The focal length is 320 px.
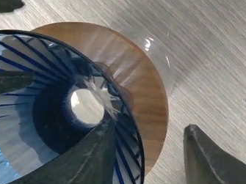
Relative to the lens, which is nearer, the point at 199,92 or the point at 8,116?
the point at 8,116

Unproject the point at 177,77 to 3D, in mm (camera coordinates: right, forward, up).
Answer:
(52, 300, 14)

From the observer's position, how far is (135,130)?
0.386ft

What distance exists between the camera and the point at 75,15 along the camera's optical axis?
310 millimetres

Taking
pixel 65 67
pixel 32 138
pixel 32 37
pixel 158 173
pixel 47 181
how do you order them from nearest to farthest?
pixel 47 181, pixel 32 37, pixel 65 67, pixel 32 138, pixel 158 173

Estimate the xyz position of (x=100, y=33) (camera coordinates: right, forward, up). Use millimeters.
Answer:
(-10, 158, 29)

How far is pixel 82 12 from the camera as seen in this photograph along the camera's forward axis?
308 mm

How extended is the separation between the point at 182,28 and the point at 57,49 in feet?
0.604

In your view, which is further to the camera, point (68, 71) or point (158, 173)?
point (158, 173)

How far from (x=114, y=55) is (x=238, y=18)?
0.166m

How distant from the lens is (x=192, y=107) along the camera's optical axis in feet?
0.995

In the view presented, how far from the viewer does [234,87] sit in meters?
0.290

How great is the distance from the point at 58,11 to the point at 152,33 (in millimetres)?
94

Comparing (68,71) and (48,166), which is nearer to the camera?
(48,166)

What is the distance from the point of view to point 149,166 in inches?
6.62

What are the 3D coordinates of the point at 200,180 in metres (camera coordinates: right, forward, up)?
(0.023, 0.092, -0.026)

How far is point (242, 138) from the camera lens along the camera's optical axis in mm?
299

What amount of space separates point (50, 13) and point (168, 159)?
0.186 metres

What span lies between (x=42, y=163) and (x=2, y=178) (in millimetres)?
24

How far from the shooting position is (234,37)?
28.0cm

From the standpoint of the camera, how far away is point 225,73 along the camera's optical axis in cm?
28.9

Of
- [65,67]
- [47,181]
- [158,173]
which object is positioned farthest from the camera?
[158,173]

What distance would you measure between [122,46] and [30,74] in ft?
0.154
